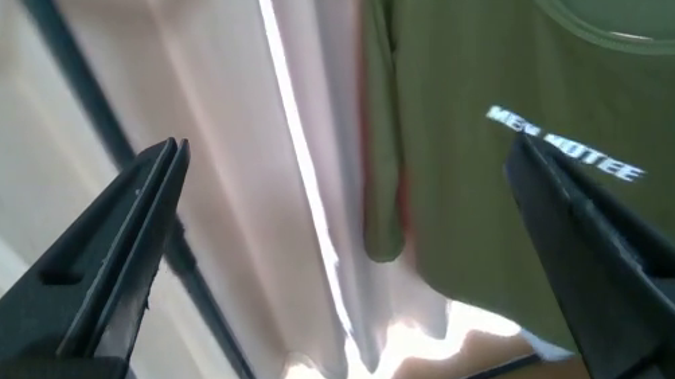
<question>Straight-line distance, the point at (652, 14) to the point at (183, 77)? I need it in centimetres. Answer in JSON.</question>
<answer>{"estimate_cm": 38.2}</answer>
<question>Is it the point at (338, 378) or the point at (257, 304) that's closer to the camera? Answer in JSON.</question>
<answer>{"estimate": "point at (257, 304)"}</answer>
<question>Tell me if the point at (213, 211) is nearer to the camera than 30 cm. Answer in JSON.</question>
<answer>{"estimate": false}</answer>
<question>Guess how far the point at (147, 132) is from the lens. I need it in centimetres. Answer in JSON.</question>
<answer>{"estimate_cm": 47.4}</answer>
